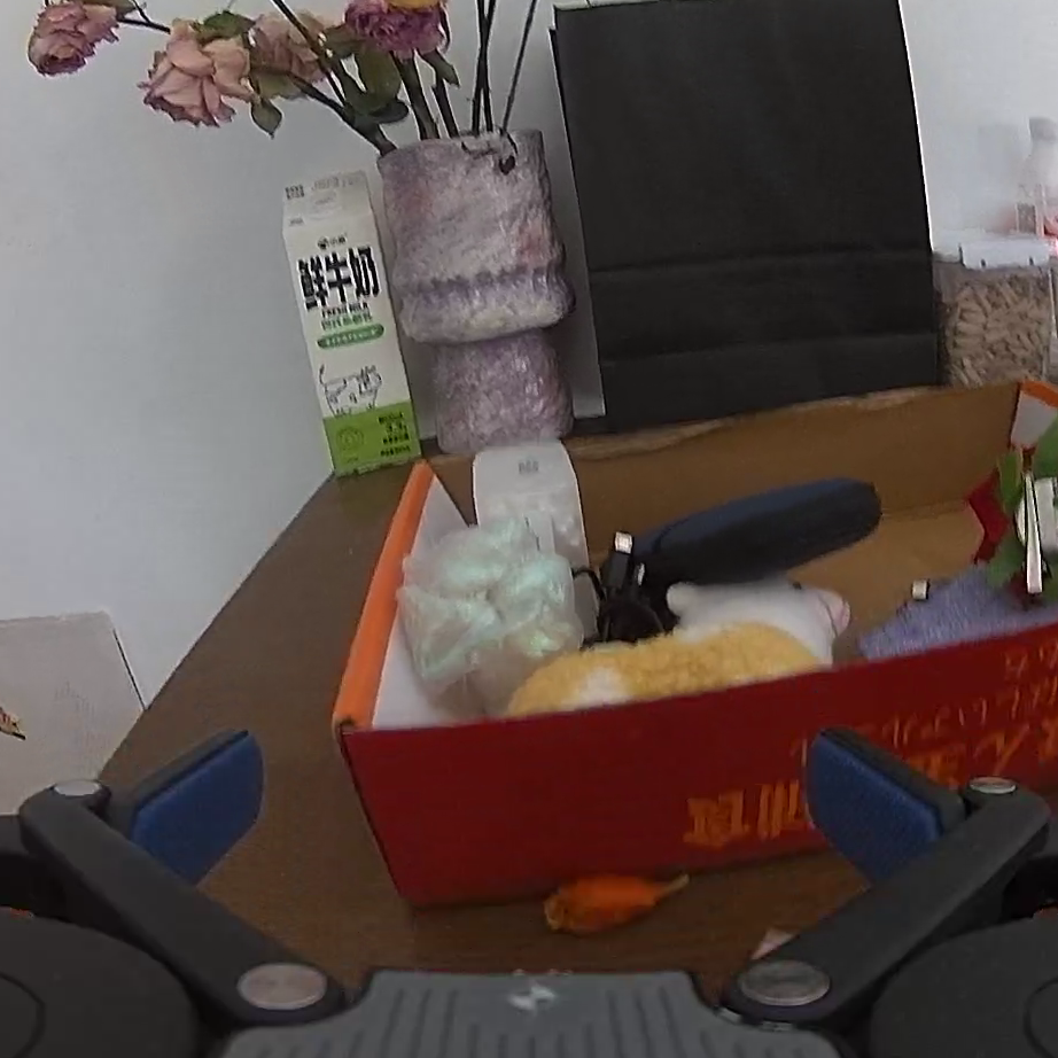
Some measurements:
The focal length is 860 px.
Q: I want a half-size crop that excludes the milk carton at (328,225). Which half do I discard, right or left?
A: Left.
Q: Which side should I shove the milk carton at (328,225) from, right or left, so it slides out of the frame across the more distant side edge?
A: Left.
